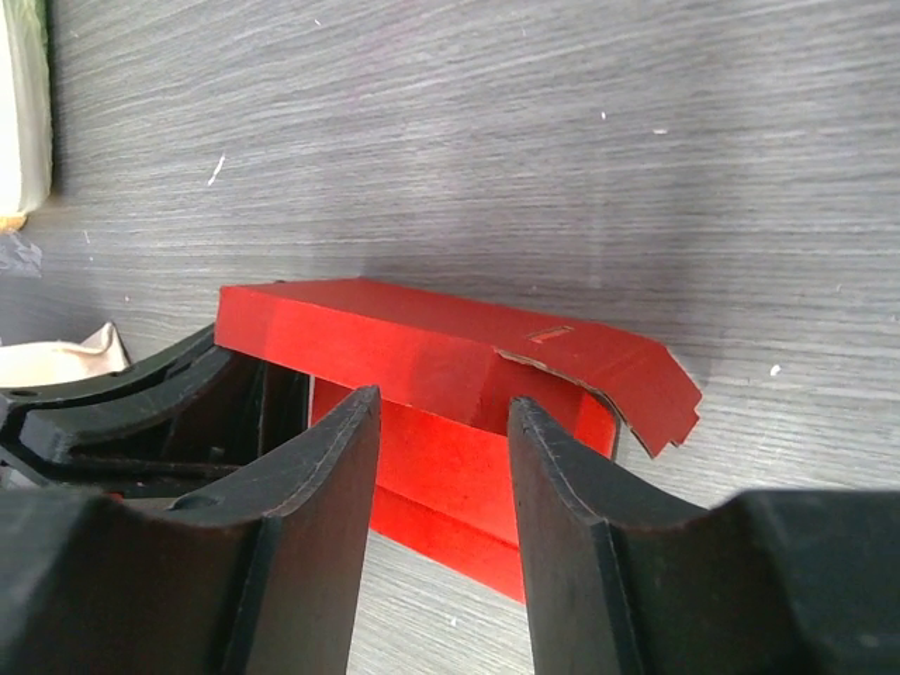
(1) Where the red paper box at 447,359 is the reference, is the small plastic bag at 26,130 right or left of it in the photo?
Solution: Left
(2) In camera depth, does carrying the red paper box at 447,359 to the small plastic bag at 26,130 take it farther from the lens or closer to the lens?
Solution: Farther
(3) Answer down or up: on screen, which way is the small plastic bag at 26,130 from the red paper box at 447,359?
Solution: Up
